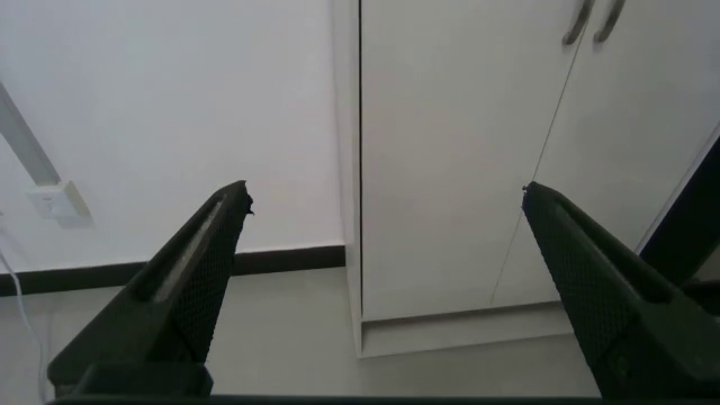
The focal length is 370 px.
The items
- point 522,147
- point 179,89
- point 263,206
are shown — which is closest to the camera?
point 522,147

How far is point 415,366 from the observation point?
0.69 meters

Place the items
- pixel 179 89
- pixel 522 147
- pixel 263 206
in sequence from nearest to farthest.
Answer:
pixel 522 147 < pixel 179 89 < pixel 263 206

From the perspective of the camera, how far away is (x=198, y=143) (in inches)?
25.06

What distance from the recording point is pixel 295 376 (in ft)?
2.21

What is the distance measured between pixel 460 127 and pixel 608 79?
167mm

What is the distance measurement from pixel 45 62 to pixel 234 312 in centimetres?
52.6

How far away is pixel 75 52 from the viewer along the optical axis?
1.749ft

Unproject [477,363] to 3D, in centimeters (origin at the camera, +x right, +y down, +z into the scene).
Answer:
(23.0, 30.5, 70.2)

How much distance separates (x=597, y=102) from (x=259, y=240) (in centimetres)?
63.4

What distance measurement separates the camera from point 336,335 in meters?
0.73

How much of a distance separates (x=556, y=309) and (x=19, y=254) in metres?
1.10

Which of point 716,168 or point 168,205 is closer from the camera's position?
point 716,168

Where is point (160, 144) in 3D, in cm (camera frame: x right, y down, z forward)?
(-34.0, -10.5, 62.9)

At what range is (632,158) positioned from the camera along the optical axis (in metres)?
0.46

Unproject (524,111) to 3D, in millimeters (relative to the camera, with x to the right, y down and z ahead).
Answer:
(187, -105, 409)

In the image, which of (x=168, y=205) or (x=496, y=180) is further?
(x=168, y=205)

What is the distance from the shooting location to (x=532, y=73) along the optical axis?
1.255 ft

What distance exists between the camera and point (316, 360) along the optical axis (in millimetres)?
696

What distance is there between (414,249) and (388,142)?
0.596 ft

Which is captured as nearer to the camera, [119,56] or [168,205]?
[119,56]

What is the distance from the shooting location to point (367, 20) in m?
0.32

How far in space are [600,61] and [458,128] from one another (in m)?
0.16
